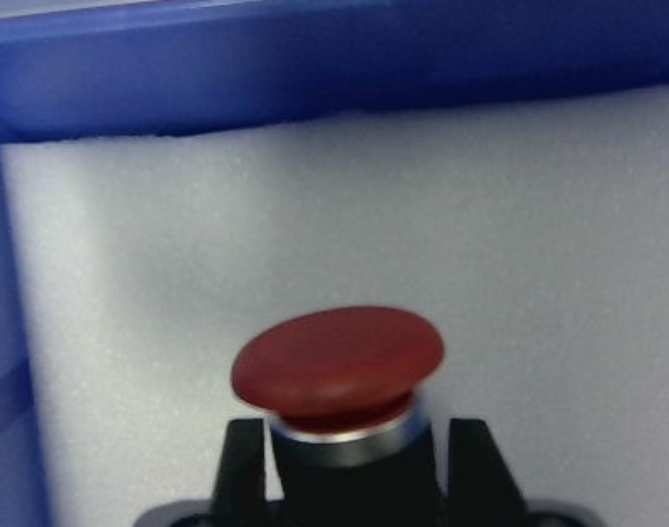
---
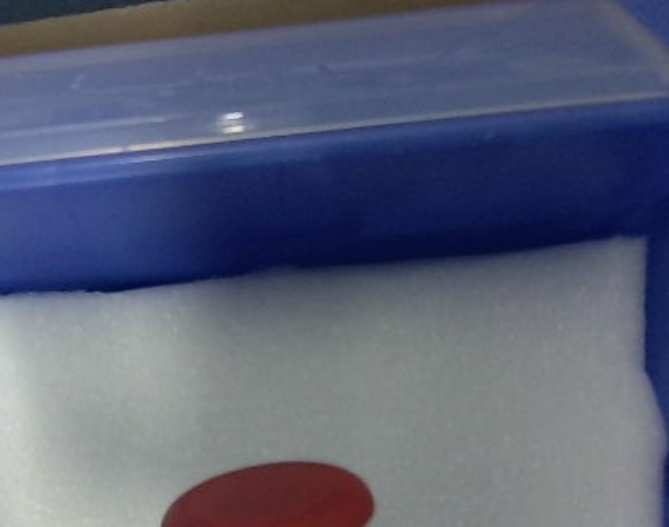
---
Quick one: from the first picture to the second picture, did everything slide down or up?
down
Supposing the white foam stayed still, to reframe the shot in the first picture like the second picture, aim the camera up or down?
up
